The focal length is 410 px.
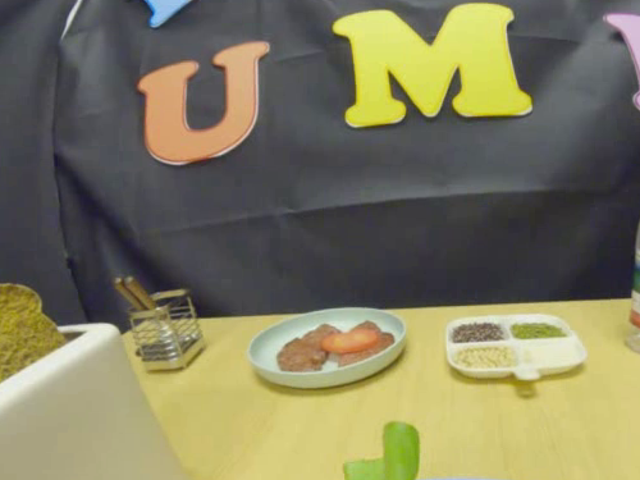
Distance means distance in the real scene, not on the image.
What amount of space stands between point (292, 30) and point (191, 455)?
2.940 ft

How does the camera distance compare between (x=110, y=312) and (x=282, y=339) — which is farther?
(x=110, y=312)

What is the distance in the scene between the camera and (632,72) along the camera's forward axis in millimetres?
595

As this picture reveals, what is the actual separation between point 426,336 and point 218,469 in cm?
35.3

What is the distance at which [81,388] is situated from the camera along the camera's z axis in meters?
0.185

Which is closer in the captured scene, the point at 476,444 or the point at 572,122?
the point at 476,444

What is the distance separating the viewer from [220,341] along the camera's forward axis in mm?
660

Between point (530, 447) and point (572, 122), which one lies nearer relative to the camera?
point (530, 447)

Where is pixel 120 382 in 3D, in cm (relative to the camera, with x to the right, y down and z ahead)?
(-12.6, 8.9, 21.7)

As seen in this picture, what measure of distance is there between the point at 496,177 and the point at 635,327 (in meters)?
0.421

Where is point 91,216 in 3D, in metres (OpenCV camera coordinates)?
(-0.579, -0.100, 0.926)

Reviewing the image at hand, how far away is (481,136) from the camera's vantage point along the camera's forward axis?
2.355 feet

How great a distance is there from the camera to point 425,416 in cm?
34.2

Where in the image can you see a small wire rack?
[165, 328]

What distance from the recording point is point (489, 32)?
2.256 feet

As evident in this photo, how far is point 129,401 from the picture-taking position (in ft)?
0.720

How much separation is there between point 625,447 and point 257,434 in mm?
342

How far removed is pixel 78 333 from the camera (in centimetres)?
25.0
